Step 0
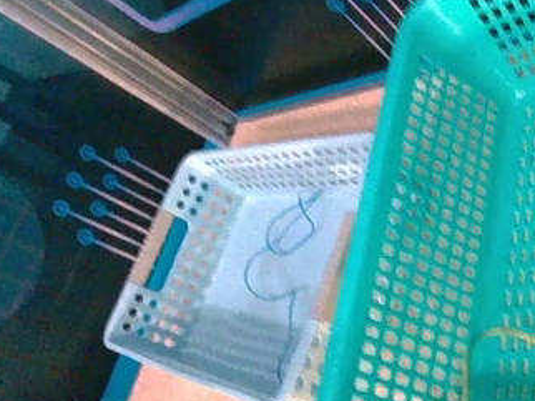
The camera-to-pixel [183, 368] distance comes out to 548 mm.
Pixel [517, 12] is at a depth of 435 mm.
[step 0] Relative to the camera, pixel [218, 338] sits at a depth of 646 mm.
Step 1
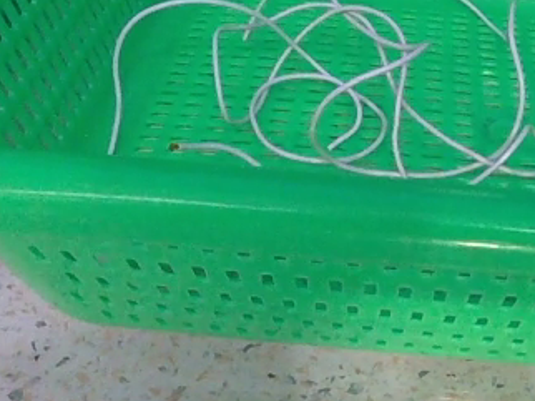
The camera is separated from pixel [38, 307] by 207 mm.
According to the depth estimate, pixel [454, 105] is 253 mm from the camera.
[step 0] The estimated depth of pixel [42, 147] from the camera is 784 mm.
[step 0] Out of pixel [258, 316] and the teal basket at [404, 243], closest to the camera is the teal basket at [404, 243].
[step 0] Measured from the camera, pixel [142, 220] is 848 mm away.
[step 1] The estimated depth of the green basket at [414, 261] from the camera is 97 mm.
